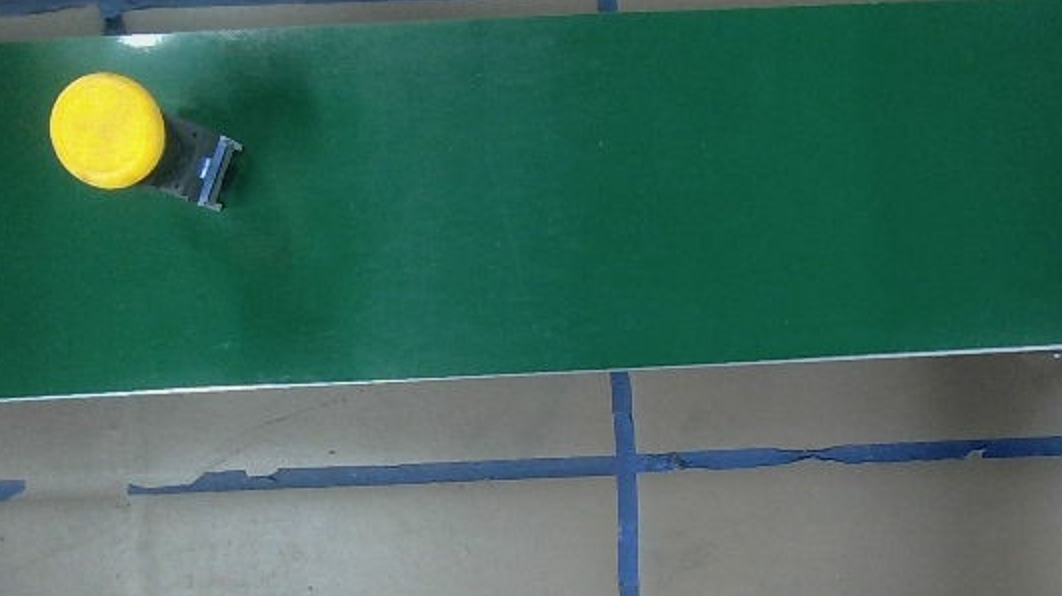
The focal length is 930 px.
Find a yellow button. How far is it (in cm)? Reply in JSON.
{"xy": [107, 127], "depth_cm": 33.9}
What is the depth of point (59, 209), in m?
0.391
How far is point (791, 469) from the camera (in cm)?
47.5
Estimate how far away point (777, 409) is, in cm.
47.3
